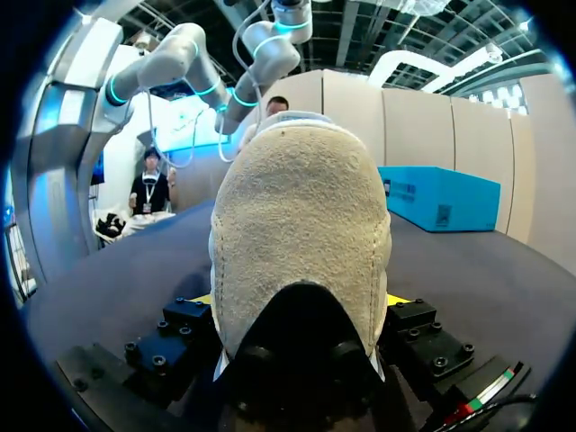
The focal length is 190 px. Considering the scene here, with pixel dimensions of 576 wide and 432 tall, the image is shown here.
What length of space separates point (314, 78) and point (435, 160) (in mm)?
1438

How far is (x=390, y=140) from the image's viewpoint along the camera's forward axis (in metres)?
1.680

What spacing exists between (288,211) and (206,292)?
15.0cm

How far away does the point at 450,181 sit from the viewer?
309 millimetres

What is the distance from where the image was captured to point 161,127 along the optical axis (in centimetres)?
169.8

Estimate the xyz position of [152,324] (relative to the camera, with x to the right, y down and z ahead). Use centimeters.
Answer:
(-12.0, 8.3, 10.1)

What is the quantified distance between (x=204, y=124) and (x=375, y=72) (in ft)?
14.037

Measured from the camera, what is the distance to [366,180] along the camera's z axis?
0.063m

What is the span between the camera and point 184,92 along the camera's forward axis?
1874mm

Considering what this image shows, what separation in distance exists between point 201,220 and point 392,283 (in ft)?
1.378

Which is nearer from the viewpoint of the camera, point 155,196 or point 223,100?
point 223,100

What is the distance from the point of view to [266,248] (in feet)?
0.187

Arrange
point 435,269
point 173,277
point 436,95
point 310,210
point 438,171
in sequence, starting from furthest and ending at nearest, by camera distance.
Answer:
1. point 436,95
2. point 438,171
3. point 435,269
4. point 173,277
5. point 310,210

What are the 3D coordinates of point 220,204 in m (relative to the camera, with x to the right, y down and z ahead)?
(-0.029, -0.006, 0.064)

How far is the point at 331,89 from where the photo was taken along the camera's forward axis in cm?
139.4

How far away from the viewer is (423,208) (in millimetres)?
365

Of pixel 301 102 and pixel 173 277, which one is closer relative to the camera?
pixel 173 277

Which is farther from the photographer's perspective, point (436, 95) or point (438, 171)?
point (436, 95)

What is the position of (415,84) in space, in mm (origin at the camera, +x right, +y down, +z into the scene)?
(2987, -3574, 3267)

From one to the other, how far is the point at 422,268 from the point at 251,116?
2110 millimetres

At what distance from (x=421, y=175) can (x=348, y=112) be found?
1461 millimetres

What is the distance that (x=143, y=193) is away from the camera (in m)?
1.359

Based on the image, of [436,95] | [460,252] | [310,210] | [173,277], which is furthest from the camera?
[436,95]
